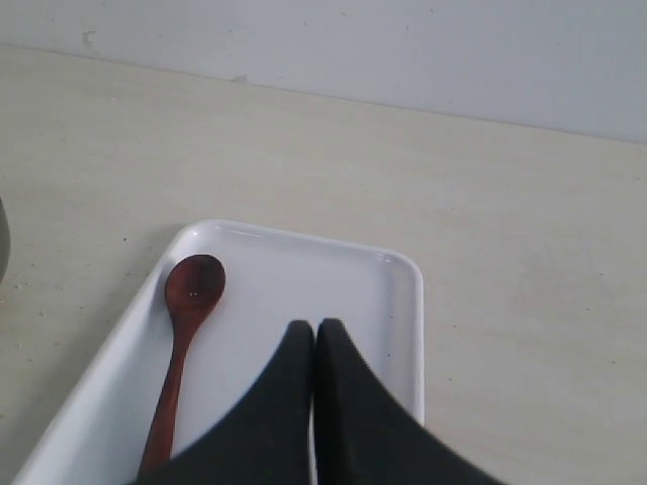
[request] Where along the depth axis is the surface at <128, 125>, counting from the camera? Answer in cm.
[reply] 56.9
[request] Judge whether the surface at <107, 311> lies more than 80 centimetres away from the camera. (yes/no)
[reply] no
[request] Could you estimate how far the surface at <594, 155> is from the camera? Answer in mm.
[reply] 601
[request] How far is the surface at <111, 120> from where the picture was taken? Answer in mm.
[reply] 574
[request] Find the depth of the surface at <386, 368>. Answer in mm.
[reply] 327
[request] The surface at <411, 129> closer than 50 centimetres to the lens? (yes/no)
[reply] no
